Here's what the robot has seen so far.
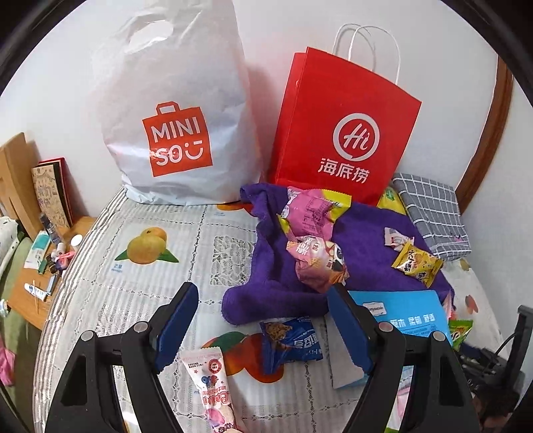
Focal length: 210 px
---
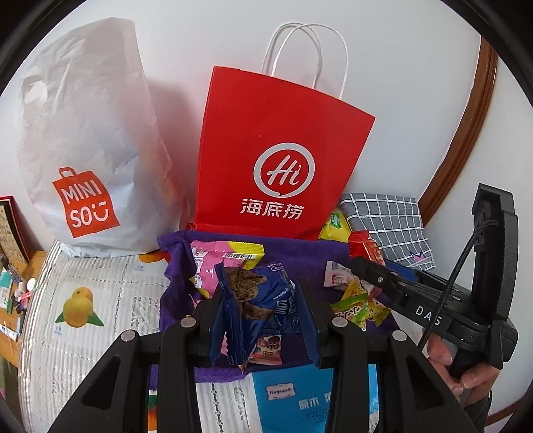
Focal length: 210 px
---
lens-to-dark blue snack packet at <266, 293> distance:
11.1cm
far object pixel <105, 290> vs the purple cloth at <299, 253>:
the purple cloth at <299, 253>
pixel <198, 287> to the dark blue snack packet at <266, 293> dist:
15.7cm
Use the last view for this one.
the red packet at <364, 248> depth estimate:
17.8cm
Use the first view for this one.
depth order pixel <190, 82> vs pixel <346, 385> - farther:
pixel <190, 82>
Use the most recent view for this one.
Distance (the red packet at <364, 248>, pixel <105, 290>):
32.8cm
